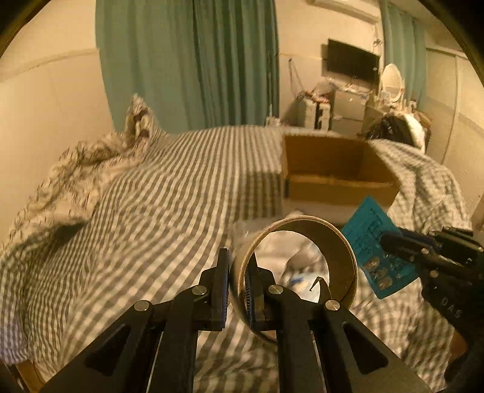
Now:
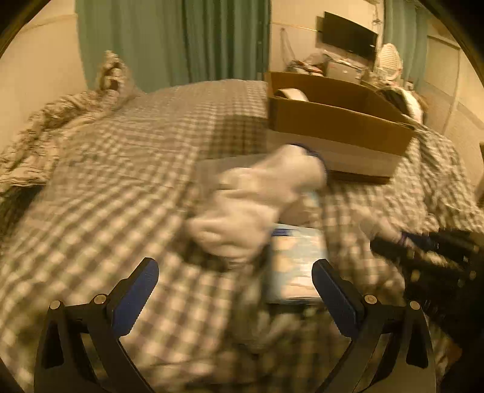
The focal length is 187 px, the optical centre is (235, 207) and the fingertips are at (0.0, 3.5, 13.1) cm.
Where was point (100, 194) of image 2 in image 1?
[158, 246]
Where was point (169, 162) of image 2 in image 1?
[206, 217]
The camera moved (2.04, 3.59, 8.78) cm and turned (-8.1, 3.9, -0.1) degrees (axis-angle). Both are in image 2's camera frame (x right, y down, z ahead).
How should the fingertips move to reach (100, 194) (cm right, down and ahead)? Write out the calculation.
Match in image 1: (158, 246)
Lens distortion: too large to triangulate
Estimated depth: about 15.0 cm
Right of the camera: about -13.4 cm
Down from the camera: about -1.3 cm
Offset = (right, down, depth) - fingertips = (-13.4, -1.3, 15.0) - (0.0, 3.5, 13.1) = (-13.4, -4.8, 1.9) cm
Would the fingertips close on that exact spot? no
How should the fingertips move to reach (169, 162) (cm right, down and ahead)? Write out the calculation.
Match in image 1: (206, 217)
Lens distortion: too large to triangulate
Estimated depth: about 26.0 cm
Right of the camera: about -9.7 cm
Down from the camera: about -6.6 cm
Offset = (right, down, depth) - fingertips = (-9.7, -6.6, 26.0) - (0.0, 3.5, 13.1) = (-9.7, -10.1, 12.9) cm
Would the fingertips close on that exact spot? no
